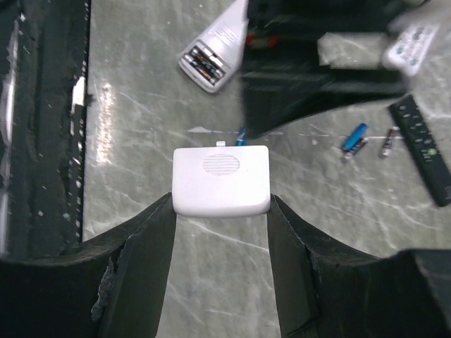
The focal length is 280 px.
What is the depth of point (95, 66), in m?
0.288
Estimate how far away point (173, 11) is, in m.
0.313
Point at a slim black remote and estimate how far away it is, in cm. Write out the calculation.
Location: (406, 114)
Edges: (413, 157), (436, 145)
Apparent span = sqrt((436 - 413)^2 + (157 - 145)^2) = 26 px
Real span: about 3.4 cm
Depth = focal length * real span / apparent span = 280 * 3.4 / 26 = 36.6 cm
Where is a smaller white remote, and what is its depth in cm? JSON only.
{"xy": [406, 55], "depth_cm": 35.5}
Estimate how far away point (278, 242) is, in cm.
11.2
